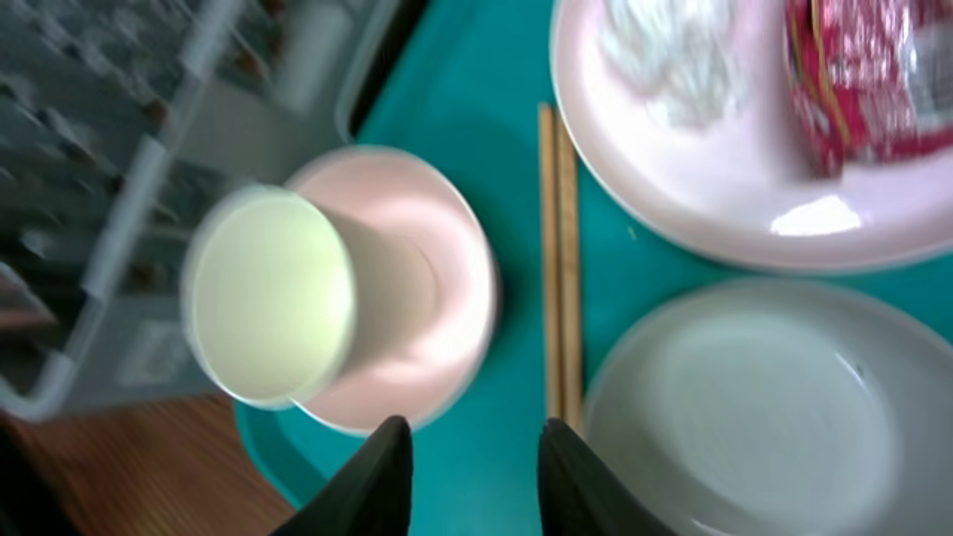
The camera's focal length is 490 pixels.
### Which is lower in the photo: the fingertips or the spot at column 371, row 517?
The spot at column 371, row 517 is lower in the photo.

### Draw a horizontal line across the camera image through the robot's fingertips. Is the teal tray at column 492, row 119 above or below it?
In the camera image, the teal tray at column 492, row 119 is above the robot's fingertips.

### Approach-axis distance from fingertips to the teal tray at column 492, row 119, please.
Looks like 0.172 metres.

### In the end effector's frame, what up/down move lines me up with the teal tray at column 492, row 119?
Move 0.038 metres up.

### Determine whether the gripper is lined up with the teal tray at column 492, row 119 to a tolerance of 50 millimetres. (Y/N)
Y

